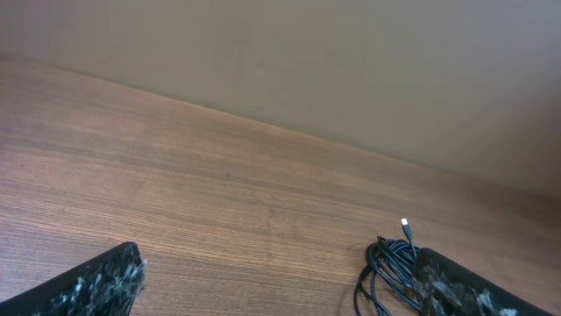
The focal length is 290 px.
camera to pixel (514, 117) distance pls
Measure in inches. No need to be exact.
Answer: Approximately 27 in.
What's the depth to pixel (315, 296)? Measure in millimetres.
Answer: The depth is 294 mm.
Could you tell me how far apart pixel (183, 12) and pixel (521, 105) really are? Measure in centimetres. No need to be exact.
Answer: Approximately 78 cm.
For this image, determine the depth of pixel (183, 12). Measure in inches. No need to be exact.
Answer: Approximately 20 in.
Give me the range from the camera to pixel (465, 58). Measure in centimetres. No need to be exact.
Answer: The camera is 60 cm from pixel (465, 58).
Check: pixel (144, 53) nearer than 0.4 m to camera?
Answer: No
